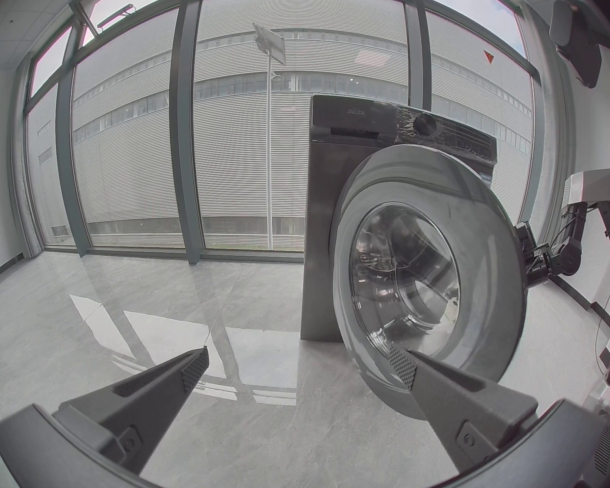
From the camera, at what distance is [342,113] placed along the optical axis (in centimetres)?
40.6

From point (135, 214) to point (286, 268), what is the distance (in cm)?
131.1

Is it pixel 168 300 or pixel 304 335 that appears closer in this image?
pixel 304 335

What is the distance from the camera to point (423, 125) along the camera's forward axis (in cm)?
40.1

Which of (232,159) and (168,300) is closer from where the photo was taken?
(168,300)

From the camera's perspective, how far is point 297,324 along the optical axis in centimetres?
81.5

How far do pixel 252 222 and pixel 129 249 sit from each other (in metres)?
1.190

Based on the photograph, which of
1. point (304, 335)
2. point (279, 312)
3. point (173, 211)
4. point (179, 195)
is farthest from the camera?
point (173, 211)

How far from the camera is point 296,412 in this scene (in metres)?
0.461

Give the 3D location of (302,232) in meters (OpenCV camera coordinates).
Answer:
(-0.016, -0.081, 1.323)

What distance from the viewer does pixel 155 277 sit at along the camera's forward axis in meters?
1.062

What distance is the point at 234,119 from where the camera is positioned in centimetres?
102.9

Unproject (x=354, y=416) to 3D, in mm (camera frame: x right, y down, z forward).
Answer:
(160, 523, 450)

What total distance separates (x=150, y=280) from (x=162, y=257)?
34.0 centimetres

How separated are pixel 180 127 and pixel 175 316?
1.082 meters

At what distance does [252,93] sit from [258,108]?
0.105 meters

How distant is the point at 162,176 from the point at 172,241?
0.502 m

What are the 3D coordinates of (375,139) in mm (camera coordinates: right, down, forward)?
(175, -258, 430)

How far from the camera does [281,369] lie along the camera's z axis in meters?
0.605

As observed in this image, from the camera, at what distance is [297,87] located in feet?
3.146

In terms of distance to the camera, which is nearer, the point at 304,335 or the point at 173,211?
the point at 304,335

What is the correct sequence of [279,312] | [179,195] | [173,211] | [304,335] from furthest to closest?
[173,211] → [179,195] → [279,312] → [304,335]

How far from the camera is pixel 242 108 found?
1004 millimetres
